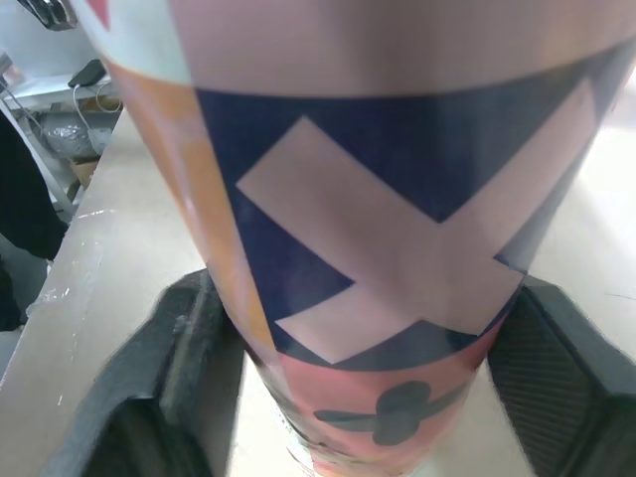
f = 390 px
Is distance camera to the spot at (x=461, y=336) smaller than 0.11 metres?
Yep.
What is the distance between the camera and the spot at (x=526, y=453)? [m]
Depth: 0.068 metres.
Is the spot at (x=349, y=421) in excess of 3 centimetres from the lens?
Yep.
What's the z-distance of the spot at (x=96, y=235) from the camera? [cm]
It's roughly 22.1 centimetres from the lens.
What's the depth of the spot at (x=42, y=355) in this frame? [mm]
The depth is 168 millimetres.
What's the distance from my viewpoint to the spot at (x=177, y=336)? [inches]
Somewhere near 2.4 inches.
